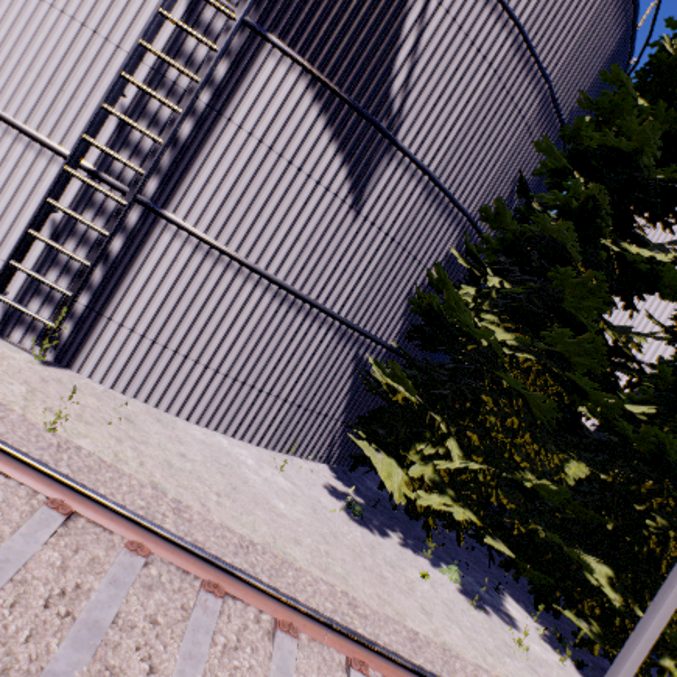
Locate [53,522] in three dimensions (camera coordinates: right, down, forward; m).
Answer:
(-2.40, 1.54, 4.26)

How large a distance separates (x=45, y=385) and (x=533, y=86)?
32.8 feet

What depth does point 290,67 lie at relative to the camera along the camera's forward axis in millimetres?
7454

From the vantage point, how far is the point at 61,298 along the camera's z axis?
7.44m

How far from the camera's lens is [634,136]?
894 cm

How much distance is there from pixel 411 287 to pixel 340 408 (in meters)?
2.83

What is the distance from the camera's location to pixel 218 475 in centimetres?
729

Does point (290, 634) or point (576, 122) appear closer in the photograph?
point (290, 634)

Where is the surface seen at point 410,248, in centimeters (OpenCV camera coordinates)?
(136, -174, 942)

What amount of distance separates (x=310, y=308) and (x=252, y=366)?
1415 mm

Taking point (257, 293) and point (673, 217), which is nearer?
point (257, 293)

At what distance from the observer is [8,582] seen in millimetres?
3580

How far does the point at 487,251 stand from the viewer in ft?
34.8

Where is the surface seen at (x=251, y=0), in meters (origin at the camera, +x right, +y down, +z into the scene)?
(-1.23, -4.79, 6.80)

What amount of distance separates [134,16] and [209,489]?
22.4 feet

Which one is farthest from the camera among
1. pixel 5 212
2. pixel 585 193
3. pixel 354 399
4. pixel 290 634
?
pixel 354 399

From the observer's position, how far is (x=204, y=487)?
6.73 metres

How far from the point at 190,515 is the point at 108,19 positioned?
22.8ft

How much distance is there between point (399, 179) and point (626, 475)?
6927 mm

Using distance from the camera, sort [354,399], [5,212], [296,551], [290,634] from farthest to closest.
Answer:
[354,399] > [5,212] > [296,551] > [290,634]

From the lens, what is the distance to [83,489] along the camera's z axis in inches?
179

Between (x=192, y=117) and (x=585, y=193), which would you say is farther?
(x=585, y=193)

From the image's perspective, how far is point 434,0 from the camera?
311 inches
